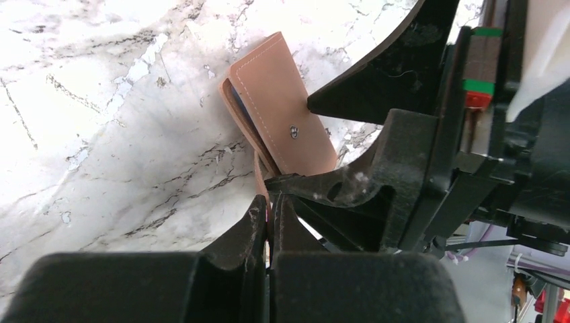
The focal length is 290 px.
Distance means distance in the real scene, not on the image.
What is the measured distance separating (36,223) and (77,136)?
0.149 ft

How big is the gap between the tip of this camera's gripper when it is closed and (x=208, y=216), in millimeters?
65

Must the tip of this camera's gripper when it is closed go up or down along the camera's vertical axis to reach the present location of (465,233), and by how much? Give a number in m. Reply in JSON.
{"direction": "down", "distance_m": 0.092}

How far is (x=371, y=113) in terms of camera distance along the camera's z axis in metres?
0.190

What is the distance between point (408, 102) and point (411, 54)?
0.105 feet

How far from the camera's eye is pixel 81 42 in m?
0.140

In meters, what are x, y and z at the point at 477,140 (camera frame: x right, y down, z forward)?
(0.052, -0.007, 0.079)

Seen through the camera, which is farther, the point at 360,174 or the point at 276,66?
the point at 276,66

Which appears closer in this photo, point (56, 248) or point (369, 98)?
point (56, 248)

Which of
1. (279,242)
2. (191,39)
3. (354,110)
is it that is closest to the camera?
(279,242)

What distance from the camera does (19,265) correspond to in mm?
137

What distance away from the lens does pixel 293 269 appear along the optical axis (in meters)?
0.033

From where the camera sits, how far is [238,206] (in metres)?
0.206

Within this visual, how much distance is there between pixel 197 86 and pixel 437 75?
0.136 meters

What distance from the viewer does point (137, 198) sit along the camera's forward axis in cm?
16.5

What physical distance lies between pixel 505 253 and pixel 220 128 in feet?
2.312

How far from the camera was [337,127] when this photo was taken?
0.257 metres

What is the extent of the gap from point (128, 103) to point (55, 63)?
3.4cm

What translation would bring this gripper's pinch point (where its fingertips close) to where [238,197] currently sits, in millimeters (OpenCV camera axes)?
(-27, 4, 56)

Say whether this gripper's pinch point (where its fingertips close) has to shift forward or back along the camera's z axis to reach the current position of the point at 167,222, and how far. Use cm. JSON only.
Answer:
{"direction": "forward", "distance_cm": 2.8}

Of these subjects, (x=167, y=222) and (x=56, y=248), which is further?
(x=167, y=222)

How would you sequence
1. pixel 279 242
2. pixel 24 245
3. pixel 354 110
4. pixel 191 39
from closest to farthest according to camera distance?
pixel 279 242
pixel 24 245
pixel 191 39
pixel 354 110

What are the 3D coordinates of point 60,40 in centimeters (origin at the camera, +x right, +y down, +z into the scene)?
(-10.6, -5.8, 13.5)

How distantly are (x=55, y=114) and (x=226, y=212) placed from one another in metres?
0.110

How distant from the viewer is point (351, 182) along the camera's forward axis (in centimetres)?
10.2

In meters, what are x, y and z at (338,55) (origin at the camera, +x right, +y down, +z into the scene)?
(0.043, -0.092, 0.245)

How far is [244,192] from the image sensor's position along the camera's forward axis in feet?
0.682
